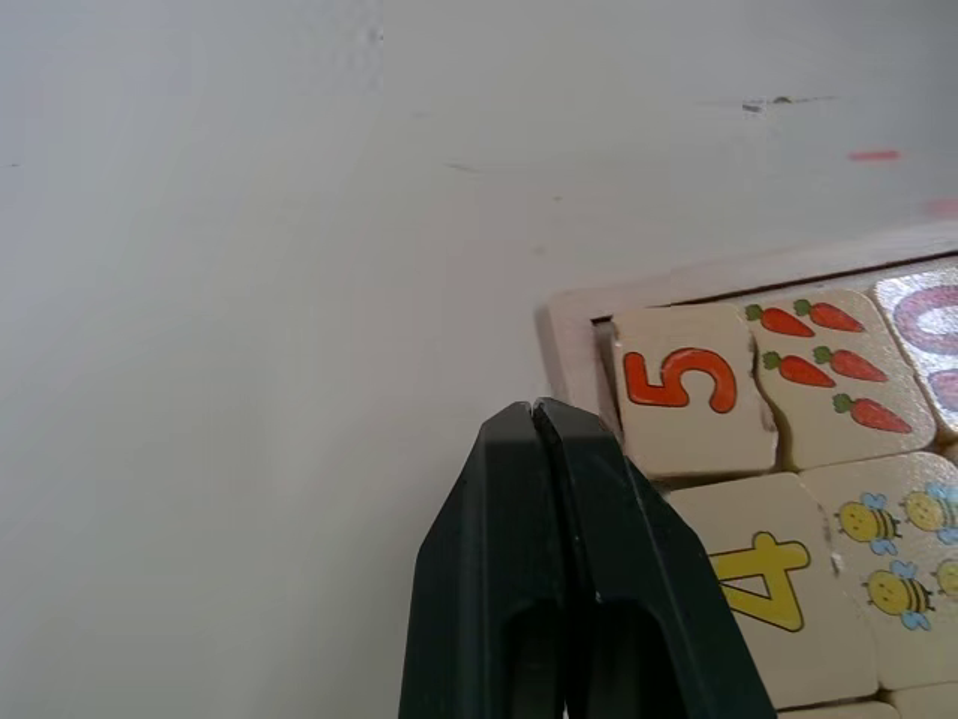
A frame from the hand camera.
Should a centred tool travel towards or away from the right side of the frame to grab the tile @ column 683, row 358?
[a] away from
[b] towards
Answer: [b]
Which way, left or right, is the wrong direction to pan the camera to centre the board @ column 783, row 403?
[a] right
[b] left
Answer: [b]
